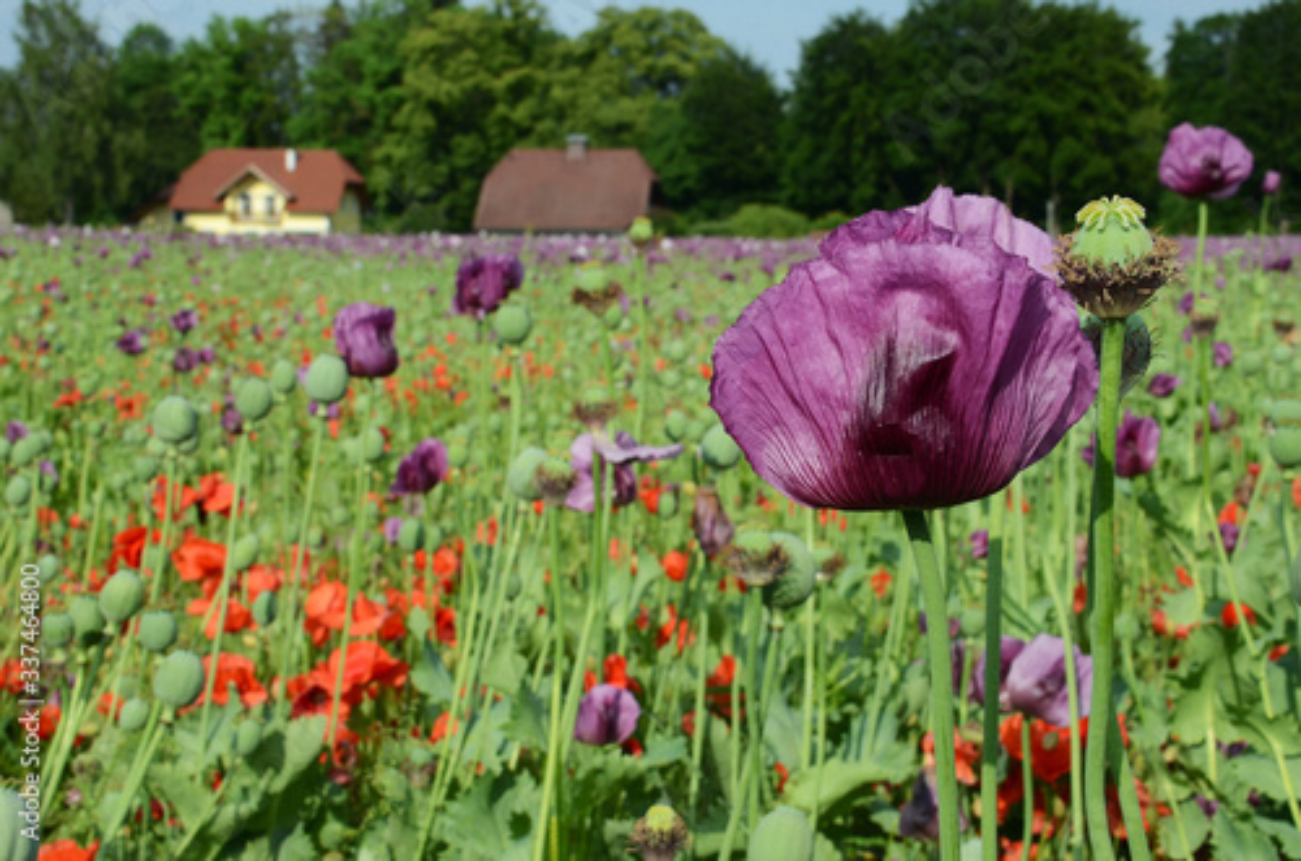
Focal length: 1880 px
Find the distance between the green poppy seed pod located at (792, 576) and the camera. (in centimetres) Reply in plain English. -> The z-distance from the camera to the green poppy seed pod located at (792, 576) is 88.7 cm.
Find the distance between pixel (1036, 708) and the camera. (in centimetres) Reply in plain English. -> The z-distance from the camera to pixel (1036, 708) is 89.9 cm.
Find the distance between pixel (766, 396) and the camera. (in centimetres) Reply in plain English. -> The z-distance from the camera to pixel (766, 396) is 86.0 cm.
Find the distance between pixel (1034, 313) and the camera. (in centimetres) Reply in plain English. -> The z-distance from the camera to pixel (1034, 313) is 85.7 cm.
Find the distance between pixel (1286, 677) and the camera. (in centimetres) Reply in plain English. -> The z-distance from the camera to pixel (1286, 677) is 91.4 cm.
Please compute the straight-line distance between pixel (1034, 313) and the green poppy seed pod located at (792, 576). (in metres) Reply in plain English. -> Pixel (1034, 313) and the green poppy seed pod located at (792, 576) are 0.166 m apart.
